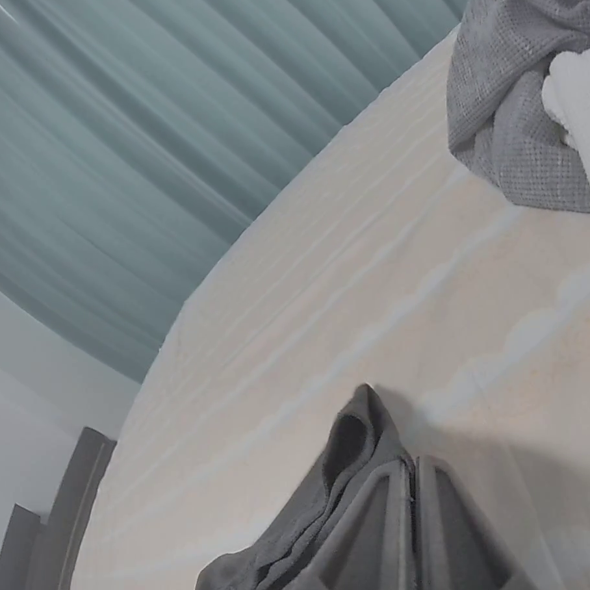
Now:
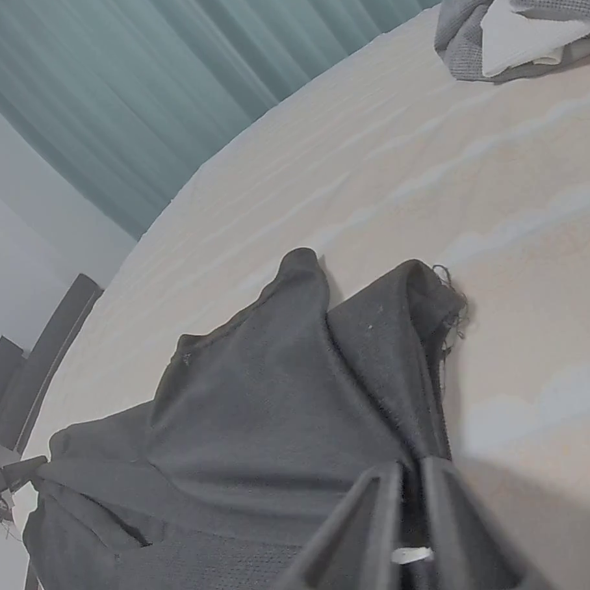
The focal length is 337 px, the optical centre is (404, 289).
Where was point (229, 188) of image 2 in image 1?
[210, 367]
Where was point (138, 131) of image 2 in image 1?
[115, 273]
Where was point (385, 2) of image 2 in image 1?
[339, 94]
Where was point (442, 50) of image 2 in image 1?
[465, 152]
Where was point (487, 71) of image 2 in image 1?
out of view
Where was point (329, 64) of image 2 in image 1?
[296, 170]
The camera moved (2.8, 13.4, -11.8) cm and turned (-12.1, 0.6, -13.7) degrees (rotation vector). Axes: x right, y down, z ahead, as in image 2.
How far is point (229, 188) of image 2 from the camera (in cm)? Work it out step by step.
Same point in image 1: (210, 367)
Lens distortion: too large to triangulate
Depth ≈ 56.4 cm
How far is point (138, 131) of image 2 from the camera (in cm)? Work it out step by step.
Same point in image 1: (115, 273)
Lens distortion: too large to triangulate
Depth ≈ 151.0 cm
